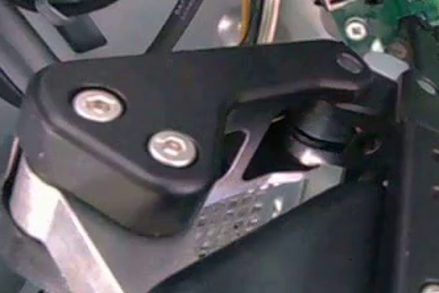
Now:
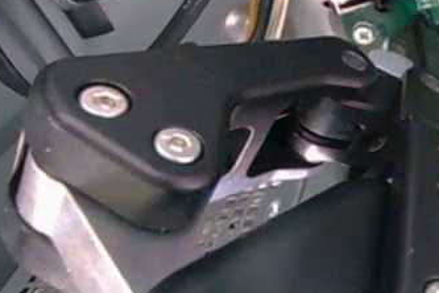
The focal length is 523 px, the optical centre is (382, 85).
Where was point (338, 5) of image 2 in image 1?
[328, 1]
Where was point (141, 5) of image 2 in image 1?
[133, 16]
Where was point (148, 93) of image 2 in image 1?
on the gripper
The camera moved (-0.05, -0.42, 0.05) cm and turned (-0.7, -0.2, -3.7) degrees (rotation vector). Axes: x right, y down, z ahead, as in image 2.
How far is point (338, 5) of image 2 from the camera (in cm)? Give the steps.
Same point in image 1: (328, 1)
Lens distortion: small
Without the rotation = (328, 1) rotated by (0.7, 0.2, 3.7) degrees = (335, -9)
Parallax in y = -9 − 5 = -14 px
Pixels from centre = -9 − 85 = -94 px
Depth = (focal length × move down − pixels from centre × move ahead) ÷ parallax = (523 × (-0.42) − (-94) × 0.05) ÷ (-14) = (-219.66 − (-4.7)) ÷ (-14) = -214.96 ÷ (-14) = 15.4 cm
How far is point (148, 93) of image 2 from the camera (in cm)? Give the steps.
Same point in image 1: it moves with the camera, so can't triangulate
Depth by eye ≈ 7.8 cm
